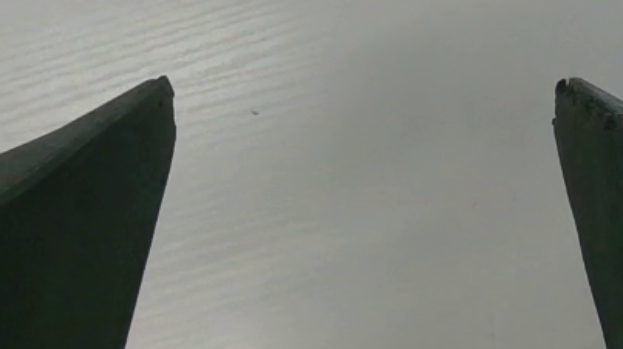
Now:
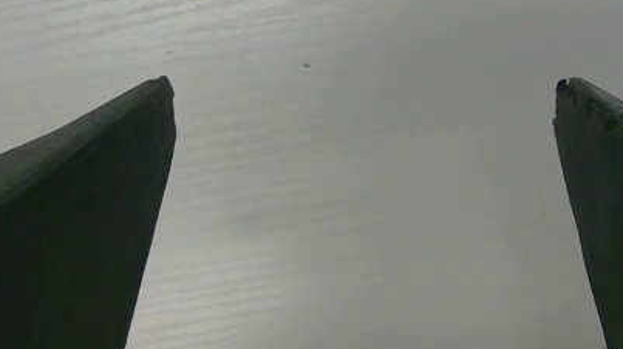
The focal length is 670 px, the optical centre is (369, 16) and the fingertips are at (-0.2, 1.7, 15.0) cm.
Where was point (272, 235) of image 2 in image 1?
[243, 279]
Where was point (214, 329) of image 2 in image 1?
out of view
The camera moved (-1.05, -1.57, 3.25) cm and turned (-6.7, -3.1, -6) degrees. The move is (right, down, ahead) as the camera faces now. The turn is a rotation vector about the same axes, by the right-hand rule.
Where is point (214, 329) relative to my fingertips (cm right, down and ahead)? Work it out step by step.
Match in image 1: out of view, so can't triangulate
Estimated depth ≈ 23.6 cm
Right of the camera = (x - centre x) * depth / focal length = (214 - 369) * 23.6 / 670 = -5.5 cm
Down from the camera = (y - centre y) * depth / focal length = (329 - 16) * 23.6 / 670 = 11.0 cm
Offset = (right, down, depth) - fingertips = (-5.5, 11.0, 23.6) - (-0.2, 1.7, 15.0) = (-5.3, 9.3, 8.6) cm
Between the fingers? no
